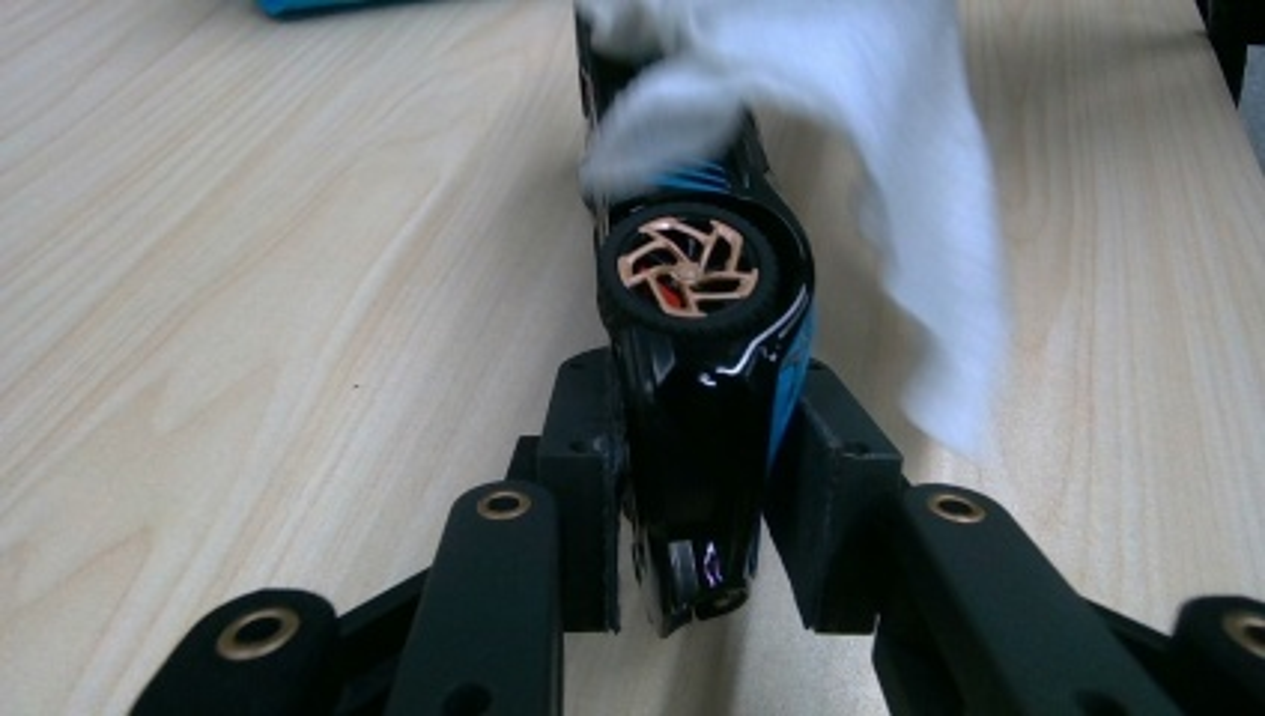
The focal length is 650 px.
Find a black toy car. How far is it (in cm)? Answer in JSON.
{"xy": [699, 243], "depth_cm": 7.6}
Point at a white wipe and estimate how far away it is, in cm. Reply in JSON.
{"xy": [735, 67], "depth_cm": 8.0}
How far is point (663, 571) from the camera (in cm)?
8.1
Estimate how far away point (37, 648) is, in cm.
11.5
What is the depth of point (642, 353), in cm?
7.2
